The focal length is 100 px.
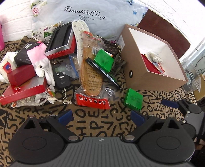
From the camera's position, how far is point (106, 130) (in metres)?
0.24

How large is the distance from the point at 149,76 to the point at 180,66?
0.28 meters

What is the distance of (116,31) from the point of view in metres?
0.37

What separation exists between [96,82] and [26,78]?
20.1cm

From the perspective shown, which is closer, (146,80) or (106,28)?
(146,80)

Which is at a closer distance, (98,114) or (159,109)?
(98,114)

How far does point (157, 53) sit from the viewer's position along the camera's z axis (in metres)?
0.48

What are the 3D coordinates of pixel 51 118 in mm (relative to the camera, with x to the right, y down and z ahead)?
(-51, 32, 84)

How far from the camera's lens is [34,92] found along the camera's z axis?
0.547ft

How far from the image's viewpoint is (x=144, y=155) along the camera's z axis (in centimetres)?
4.2

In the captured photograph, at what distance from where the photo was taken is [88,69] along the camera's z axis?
0.27 meters

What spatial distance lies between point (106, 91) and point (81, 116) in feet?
0.36

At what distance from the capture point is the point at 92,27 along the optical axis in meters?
0.35

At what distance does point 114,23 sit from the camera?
13.22 inches

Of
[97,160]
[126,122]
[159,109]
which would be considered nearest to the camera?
[97,160]

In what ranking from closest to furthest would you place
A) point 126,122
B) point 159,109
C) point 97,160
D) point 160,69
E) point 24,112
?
point 97,160 → point 24,112 → point 126,122 → point 159,109 → point 160,69

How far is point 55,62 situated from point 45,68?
0.06m

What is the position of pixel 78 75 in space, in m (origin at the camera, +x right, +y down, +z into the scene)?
(-0.065, -0.035, 0.269)

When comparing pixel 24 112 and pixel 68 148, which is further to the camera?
pixel 24 112

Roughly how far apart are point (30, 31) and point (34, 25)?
3.9 cm

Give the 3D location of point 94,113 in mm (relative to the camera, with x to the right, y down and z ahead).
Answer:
(-17, 70, 253)

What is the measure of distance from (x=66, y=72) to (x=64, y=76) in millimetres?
13

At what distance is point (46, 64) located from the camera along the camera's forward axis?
0.24 m
